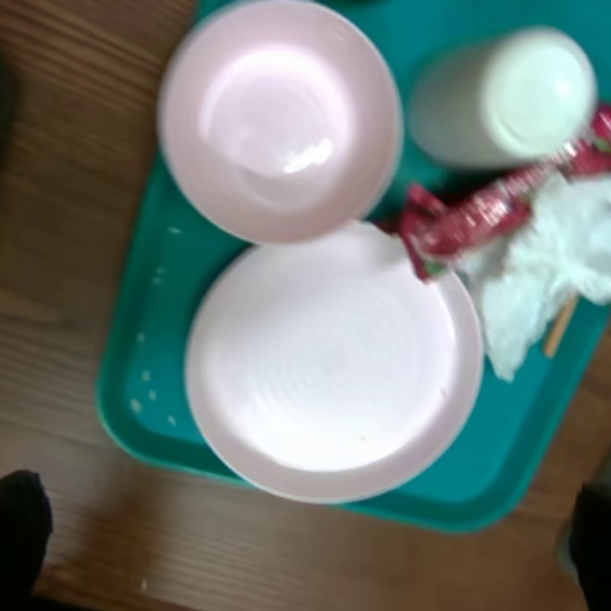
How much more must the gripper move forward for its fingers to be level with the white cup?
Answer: About 19.3 cm
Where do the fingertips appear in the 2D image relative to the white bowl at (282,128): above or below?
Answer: Below
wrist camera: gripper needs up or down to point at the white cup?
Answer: Up
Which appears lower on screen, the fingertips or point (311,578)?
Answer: Point (311,578)
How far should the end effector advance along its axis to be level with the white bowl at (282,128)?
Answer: About 25.6 cm
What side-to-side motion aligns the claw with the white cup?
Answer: 8.7 cm to the right
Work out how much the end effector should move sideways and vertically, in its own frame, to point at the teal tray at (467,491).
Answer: 11.4 cm to the right, then 22.8 cm down
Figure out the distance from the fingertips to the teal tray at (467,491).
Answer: About 34.6 cm
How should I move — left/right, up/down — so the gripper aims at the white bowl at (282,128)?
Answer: 1.7 cm to the left, then 2.5 cm up
